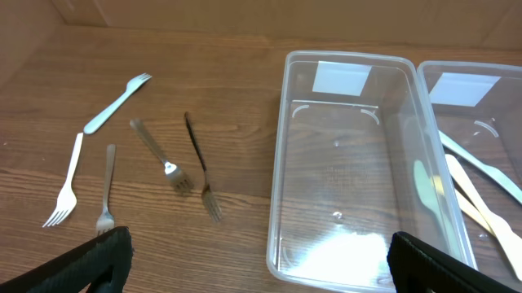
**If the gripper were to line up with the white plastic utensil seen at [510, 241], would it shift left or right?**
My answer: right.

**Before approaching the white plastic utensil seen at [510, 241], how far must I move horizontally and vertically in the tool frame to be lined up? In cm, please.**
Move the gripper 31.4 centimeters to the right and 18.1 centimeters down.

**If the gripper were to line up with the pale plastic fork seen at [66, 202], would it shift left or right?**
My answer: left.

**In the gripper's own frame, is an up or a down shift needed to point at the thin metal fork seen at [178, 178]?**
In the end effector's frame, the vertical direction toward the thin metal fork seen at [178, 178] is down.

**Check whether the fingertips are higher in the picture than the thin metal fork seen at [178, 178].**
No.

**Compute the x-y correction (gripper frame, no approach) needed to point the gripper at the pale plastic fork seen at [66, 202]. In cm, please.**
To line the gripper up with the pale plastic fork seen at [66, 202] in its own frame, it should move 27.9 centimeters to the left and 16.3 centimeters down.

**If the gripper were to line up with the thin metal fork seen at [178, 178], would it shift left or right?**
My answer: left.

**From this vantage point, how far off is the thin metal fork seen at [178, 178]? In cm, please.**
Its depth is about 39.3 centimeters.

